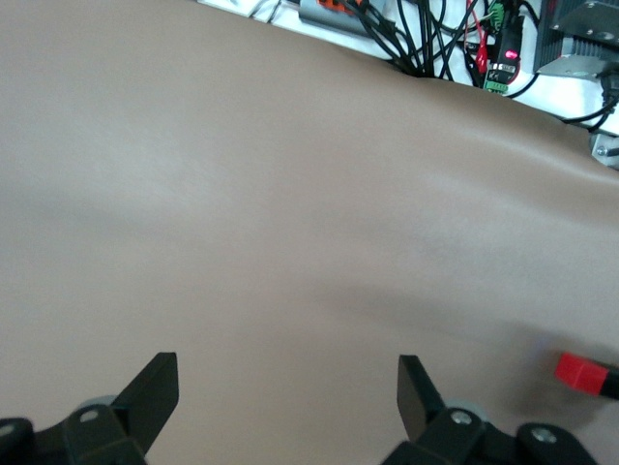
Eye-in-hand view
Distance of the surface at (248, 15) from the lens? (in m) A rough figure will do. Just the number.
0.44
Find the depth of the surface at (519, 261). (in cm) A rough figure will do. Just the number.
48
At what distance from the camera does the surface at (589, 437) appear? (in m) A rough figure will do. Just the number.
0.50
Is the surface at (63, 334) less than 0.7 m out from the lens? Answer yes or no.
yes
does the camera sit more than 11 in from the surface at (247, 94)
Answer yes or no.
yes
